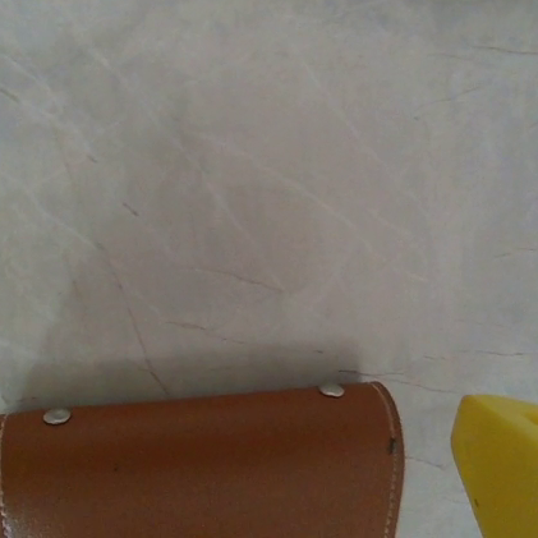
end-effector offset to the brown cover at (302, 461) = Right 23 millimetres, down 36 millimetres, forward 21 millimetres.
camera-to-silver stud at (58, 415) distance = 127 millimetres.
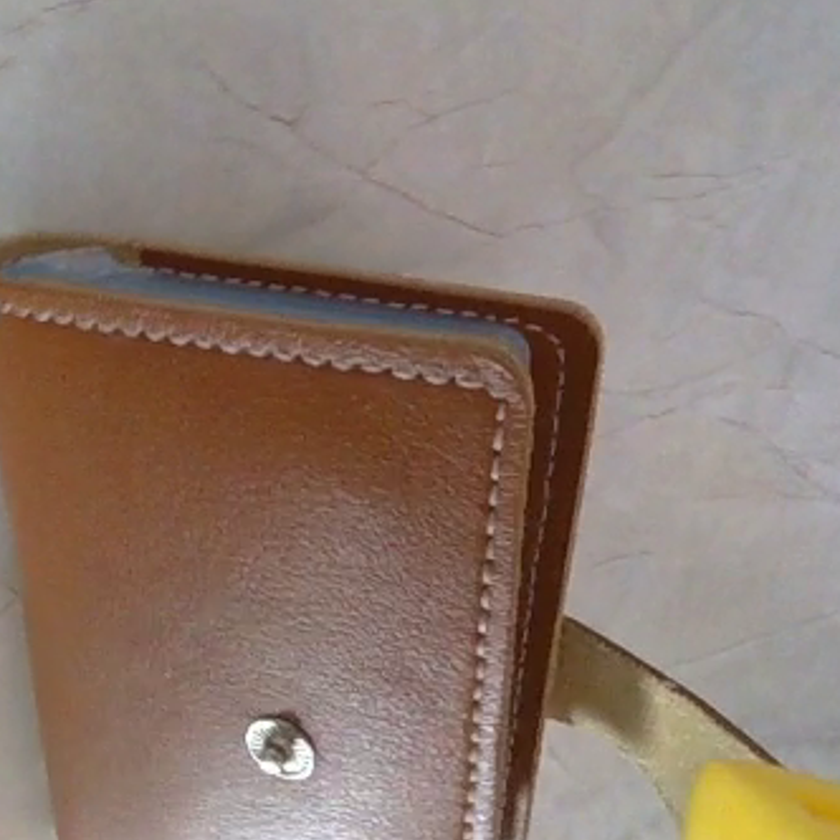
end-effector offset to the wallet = Left 4 millimetres, up 23 millimetres, forward 22 millimetres.
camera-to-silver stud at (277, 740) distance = 119 millimetres.
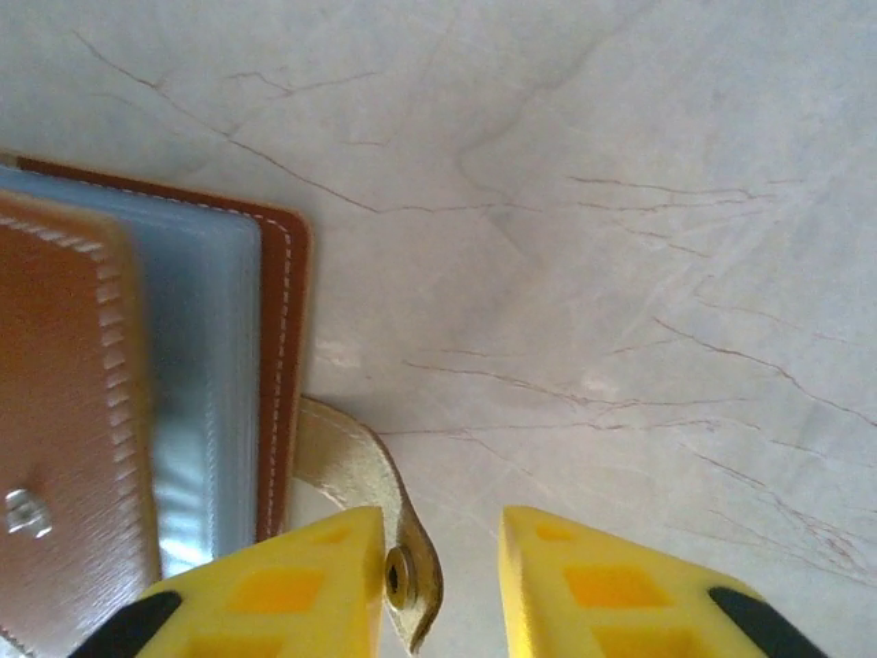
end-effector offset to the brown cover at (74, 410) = Left 63 millimetres, up 19 millimetres, forward 9 millimetres.
